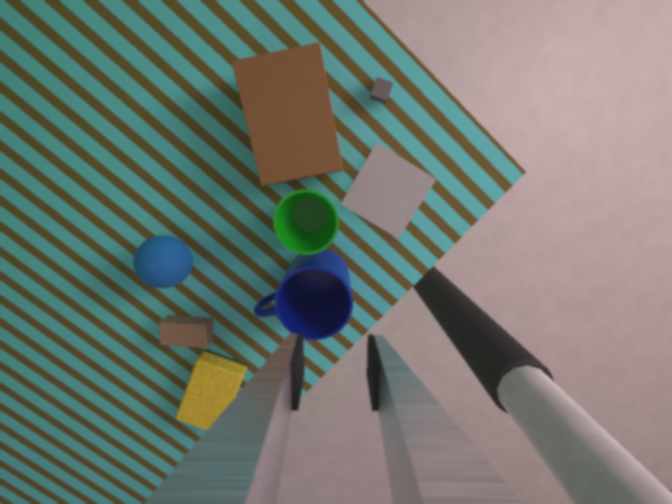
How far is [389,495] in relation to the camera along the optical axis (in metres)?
1.413

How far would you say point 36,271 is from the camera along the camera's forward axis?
18.08 inches

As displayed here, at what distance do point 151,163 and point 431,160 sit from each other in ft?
1.174

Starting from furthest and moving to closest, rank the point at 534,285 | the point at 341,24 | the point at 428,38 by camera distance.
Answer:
the point at 534,285, the point at 428,38, the point at 341,24

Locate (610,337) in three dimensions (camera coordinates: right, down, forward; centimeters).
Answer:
(103.3, 32.3, 125.7)

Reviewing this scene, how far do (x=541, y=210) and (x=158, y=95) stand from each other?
3.896 ft

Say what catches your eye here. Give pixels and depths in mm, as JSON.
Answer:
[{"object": "sponge", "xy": [210, 389], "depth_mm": 464}, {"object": "box", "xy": [289, 113], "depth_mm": 360}, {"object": "cup", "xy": [306, 222], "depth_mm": 441}, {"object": "tile", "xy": [387, 190], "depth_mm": 434}, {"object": "ball", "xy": [163, 261], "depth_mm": 392}, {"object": "mug", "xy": [311, 297], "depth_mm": 464}]

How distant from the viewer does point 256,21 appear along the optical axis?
15.49 inches

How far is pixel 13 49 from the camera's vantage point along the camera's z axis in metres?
0.399

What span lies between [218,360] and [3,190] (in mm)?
356

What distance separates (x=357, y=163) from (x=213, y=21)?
0.773ft

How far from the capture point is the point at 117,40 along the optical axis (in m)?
0.397

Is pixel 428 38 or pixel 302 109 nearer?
pixel 302 109

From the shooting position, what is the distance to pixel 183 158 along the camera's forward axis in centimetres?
42.7

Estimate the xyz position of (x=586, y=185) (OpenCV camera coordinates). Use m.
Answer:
(0.848, -0.225, 1.134)

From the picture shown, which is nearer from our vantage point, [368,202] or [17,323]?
[368,202]

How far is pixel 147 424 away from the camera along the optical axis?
513 mm

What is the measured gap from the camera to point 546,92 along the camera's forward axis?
1.070 metres
